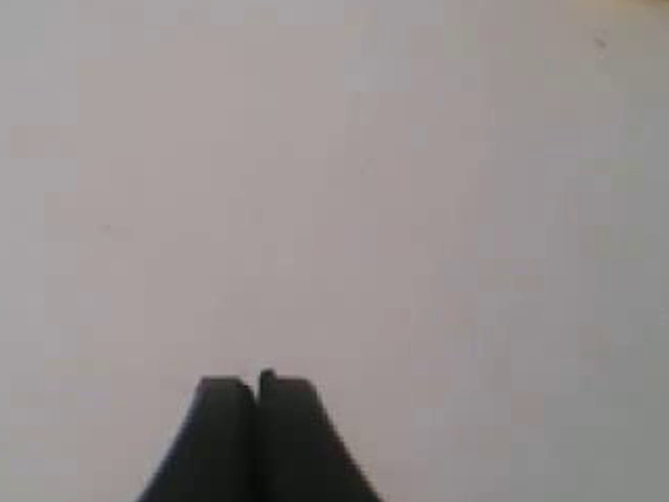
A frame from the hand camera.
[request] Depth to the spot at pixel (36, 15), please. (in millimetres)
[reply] 409
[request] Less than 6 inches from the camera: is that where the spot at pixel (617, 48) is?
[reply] no
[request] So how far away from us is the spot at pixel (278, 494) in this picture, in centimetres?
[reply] 9.2
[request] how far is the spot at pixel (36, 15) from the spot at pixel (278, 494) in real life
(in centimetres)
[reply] 35.8
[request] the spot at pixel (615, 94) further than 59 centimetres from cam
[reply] no
